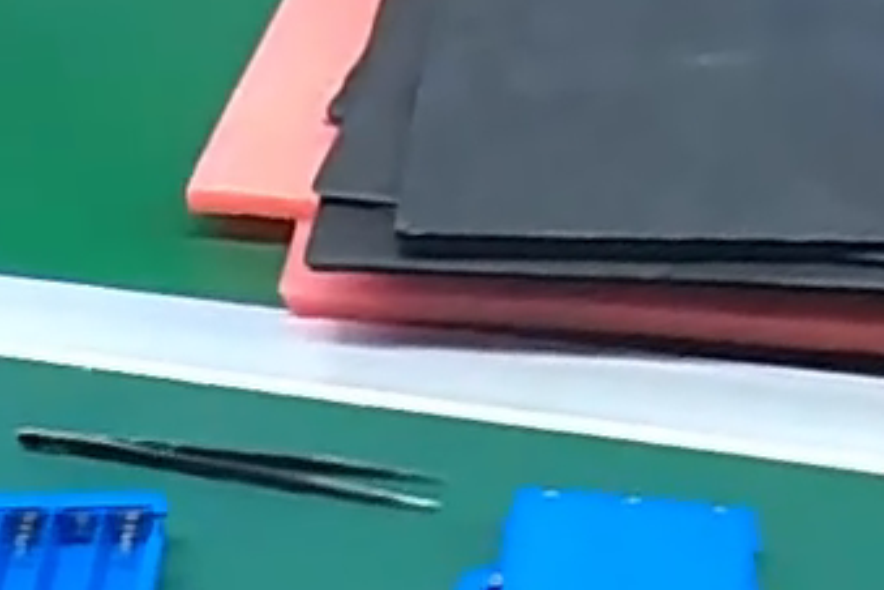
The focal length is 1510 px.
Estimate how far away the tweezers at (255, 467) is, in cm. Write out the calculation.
Opposite edges: (16, 432), (442, 499)
Real size across the line of sight ≈ 13.4 cm
Apparent size = sqrt((442 - 16)^2 + (499 - 432)^2) = 431 px
Depth = focal length * real size / apparent size = 1510 * 13.4 / 431 = 46.9 cm
